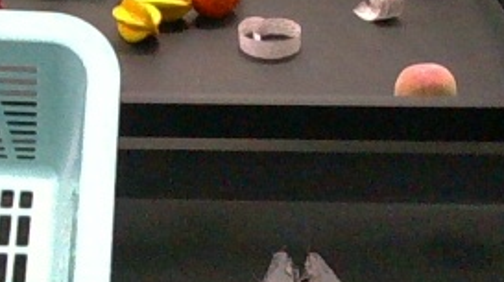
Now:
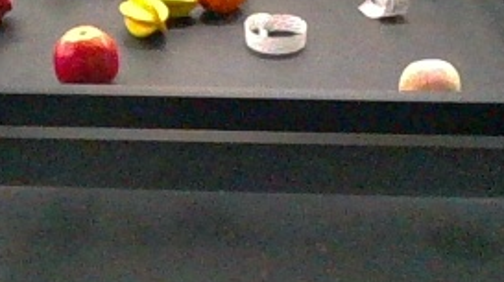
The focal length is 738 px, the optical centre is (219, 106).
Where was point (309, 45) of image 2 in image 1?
[303, 49]
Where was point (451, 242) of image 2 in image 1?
[449, 250]
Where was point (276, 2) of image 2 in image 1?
[269, 5]
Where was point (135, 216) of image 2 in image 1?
[129, 226]
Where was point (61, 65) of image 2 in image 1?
hidden
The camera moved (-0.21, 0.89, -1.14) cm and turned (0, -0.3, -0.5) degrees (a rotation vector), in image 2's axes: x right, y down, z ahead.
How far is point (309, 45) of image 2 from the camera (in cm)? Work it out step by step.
Same point in image 1: (303, 49)
Lens distortion: small
With the camera's turn undone = (303, 49) rotated by (0, 0.3, 0.5) degrees = (307, 50)
Disparity in y = 50 − 45 = 5 px, too small to triangulate
Estimated depth ≈ 116.9 cm
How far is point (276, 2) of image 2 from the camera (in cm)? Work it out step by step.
Same point in image 1: (269, 5)
Lens distortion: small
With the camera's turn undone = (269, 5) rotated by (0, 0.3, 0.5) degrees = (274, 5)
Disparity in y = 5 − 2 = 3 px, too small to triangulate
Estimated depth ≈ 132.1 cm
